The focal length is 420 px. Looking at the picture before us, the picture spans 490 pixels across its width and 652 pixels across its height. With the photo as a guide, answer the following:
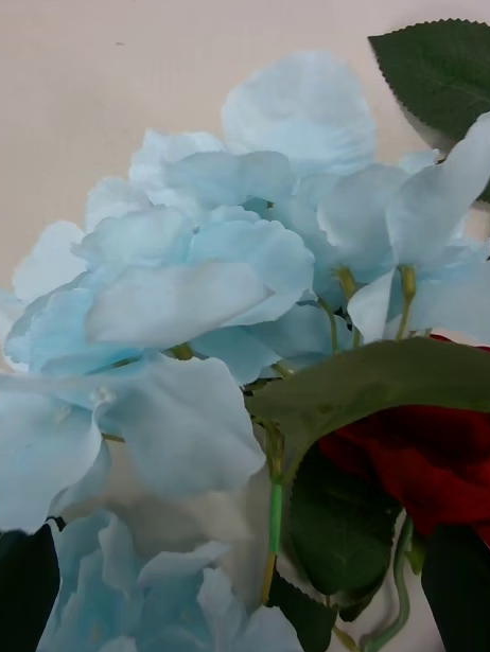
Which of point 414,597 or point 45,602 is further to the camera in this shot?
point 414,597

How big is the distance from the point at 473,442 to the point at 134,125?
170 millimetres

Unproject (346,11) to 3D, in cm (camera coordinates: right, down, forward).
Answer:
(4.4, -13.7, 18.0)

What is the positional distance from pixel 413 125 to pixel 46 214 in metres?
0.163

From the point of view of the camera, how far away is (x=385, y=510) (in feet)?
0.541

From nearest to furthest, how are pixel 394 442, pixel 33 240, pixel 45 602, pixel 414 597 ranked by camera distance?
pixel 45 602 < pixel 394 442 < pixel 33 240 < pixel 414 597

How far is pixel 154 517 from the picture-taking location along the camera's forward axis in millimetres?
175

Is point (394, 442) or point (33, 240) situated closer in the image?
point (394, 442)

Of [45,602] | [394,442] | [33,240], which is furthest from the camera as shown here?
[33,240]

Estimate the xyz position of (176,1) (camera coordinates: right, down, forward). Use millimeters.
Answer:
(-28, -133, 169)

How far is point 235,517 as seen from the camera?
18.1cm

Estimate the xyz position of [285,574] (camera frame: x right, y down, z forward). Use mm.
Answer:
(18, 110, 181)

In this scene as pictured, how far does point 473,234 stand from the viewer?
0.193 m

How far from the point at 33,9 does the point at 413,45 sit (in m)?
0.156

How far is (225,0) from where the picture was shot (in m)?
0.172

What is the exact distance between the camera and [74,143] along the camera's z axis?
0.165 m

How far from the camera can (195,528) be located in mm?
178

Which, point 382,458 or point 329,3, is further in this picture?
point 329,3

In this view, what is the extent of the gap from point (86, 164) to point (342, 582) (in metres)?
0.197

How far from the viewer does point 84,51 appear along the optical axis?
165mm

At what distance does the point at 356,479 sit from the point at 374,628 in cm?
8.7

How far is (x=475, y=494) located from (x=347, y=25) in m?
0.192

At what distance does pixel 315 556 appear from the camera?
0.162 metres
